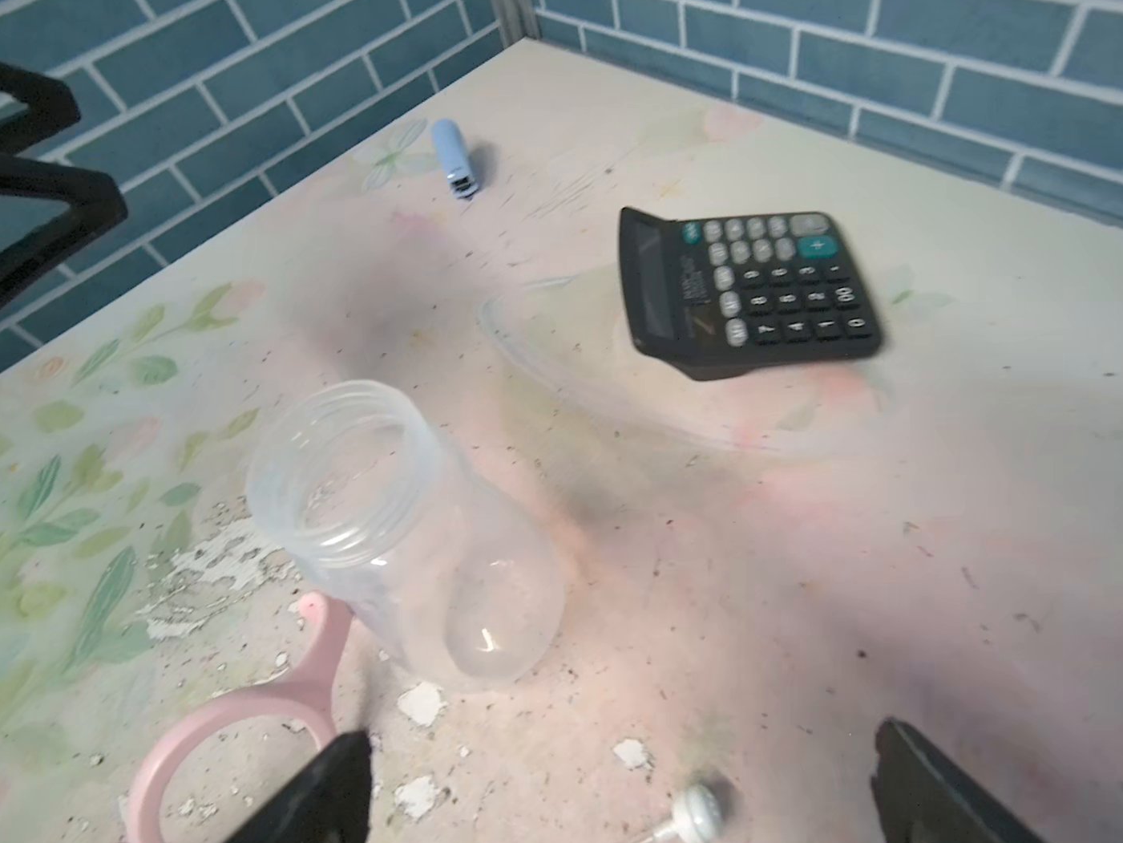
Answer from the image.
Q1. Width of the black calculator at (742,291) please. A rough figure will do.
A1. Close to 6 in.

